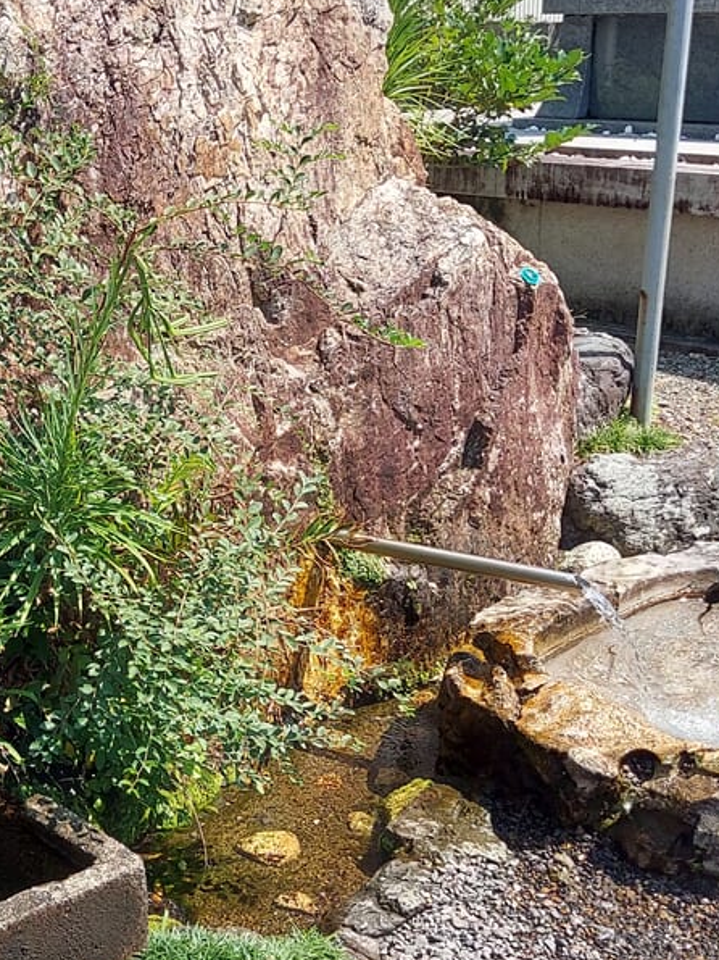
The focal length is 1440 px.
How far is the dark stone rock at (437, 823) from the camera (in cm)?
377.9
